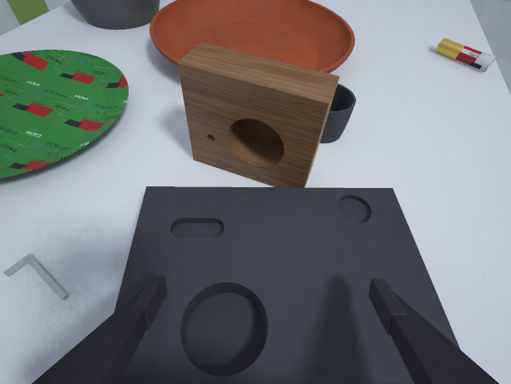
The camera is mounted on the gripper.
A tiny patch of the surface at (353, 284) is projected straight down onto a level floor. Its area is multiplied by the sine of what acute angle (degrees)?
90
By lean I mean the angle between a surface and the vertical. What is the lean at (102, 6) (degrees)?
9
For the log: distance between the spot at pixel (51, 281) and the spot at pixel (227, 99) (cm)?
15
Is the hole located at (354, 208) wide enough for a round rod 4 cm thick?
No.
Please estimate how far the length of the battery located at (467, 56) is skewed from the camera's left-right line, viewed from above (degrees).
46
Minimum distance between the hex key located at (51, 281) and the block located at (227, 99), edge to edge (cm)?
12
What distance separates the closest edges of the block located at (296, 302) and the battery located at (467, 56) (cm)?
28
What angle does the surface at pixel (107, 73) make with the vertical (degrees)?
64
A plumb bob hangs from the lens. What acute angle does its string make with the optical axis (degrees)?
38
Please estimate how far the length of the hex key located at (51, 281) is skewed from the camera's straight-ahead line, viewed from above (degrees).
57
